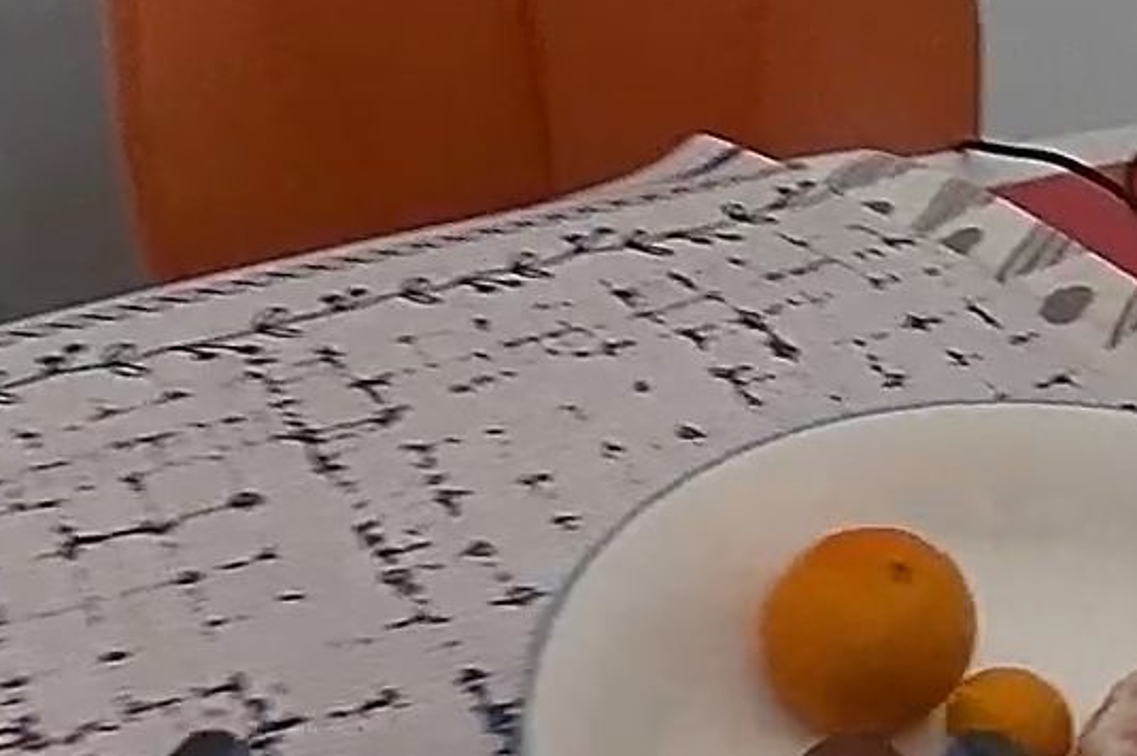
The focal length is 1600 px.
The z-distance from the camera to the white plate is 33.1 cm.
The z-distance from the camera to the orange at (863, 633) is 28.1 cm.
The real width of the orange at (863, 633) is roughly 4.0 cm.
Taking depth into account, the white plate at (1112, 538) and the orange at (863, 633) are 8.1 cm apart.
